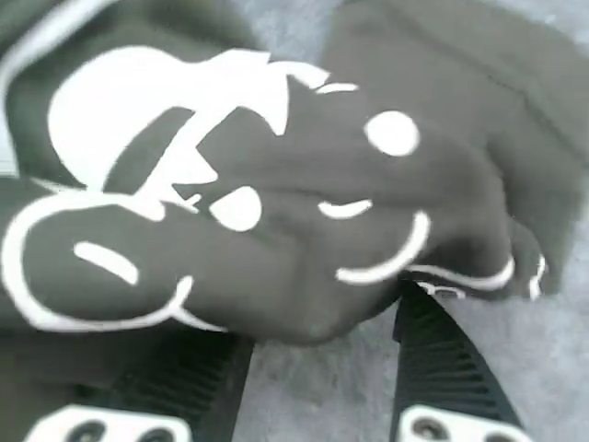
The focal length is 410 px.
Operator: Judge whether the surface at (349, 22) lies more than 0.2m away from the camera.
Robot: no
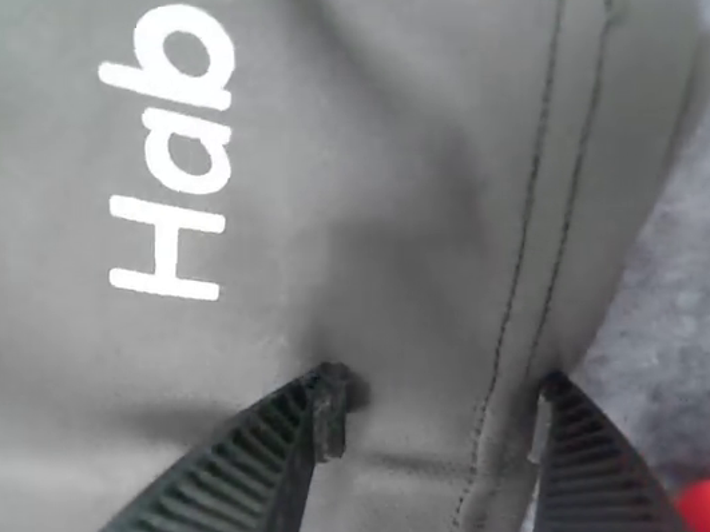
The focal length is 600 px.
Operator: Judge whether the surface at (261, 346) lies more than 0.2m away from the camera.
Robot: no
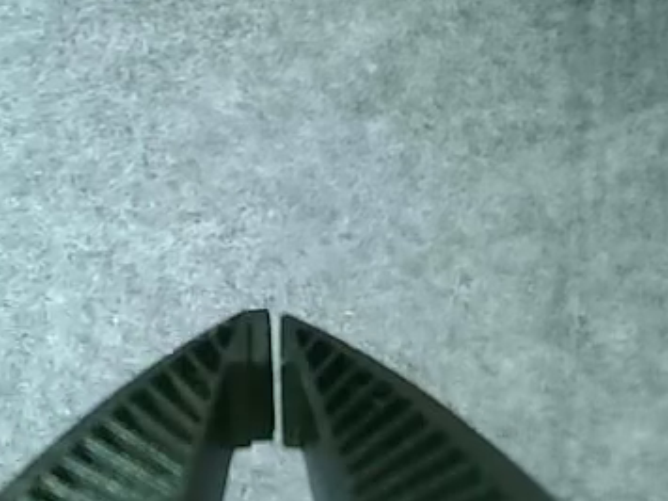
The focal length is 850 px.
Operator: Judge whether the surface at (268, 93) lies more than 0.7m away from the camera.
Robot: no
